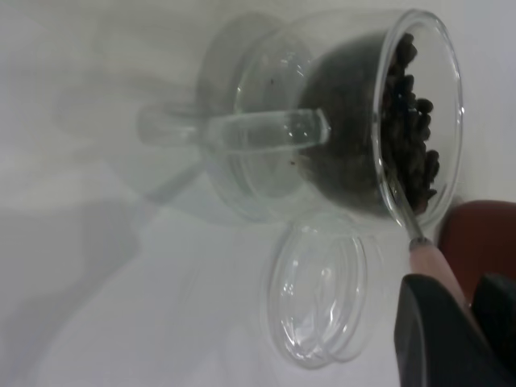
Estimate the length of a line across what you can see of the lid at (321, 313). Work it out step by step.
Real size ≈ 8.0 cm
Edge pixels: (310, 366), (339, 235)
Size in pixels = √((339 − 310)² + (366 − 235)²) = 134 px
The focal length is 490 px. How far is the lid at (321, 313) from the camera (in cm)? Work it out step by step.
Depth = focal length × real size ÷ size in pixels = 490 × 8.0 ÷ 134 = 29.3 cm
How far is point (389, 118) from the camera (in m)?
0.206
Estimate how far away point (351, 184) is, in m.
0.186
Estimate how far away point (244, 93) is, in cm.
23.3
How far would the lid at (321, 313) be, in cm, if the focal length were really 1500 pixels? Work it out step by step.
Depth = focal length × real size ÷ size in pixels = 1500 × 8.0 ÷ 134 = 89.6 cm
